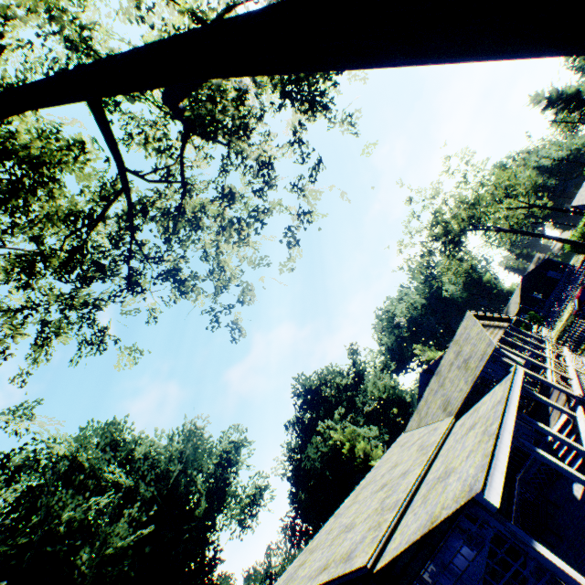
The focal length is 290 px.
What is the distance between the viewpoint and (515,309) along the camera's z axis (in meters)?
63.7

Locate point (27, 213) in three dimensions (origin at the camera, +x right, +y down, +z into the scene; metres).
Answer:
(-7.99, -2.39, 8.84)

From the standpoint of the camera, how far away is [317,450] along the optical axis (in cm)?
4619

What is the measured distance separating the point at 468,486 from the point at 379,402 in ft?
147

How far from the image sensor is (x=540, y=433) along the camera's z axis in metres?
14.8

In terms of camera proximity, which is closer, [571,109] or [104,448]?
[104,448]

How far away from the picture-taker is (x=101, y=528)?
25594 millimetres

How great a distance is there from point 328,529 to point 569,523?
355 inches

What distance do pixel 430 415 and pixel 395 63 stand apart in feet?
66.6

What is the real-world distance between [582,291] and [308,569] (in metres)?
27.0

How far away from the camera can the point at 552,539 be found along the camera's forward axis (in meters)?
10.7

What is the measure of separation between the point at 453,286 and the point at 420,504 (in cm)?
8200

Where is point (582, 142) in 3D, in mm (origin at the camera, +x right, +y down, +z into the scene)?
(73608, -38137, 74188)

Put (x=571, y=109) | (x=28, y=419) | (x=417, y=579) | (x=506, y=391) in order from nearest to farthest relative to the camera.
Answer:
(x=417, y=579), (x=506, y=391), (x=28, y=419), (x=571, y=109)

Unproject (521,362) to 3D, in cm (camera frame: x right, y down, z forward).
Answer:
(3048, 931, 3894)

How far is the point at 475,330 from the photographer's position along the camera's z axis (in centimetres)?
1675

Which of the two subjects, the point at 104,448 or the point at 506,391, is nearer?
the point at 506,391

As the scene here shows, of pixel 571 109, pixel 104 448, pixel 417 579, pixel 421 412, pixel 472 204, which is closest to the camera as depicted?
pixel 417 579

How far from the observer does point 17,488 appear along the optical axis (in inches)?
990

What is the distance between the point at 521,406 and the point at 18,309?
2532 cm

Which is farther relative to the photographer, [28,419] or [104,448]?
[104,448]

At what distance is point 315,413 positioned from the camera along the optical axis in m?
56.4

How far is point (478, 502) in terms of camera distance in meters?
6.34
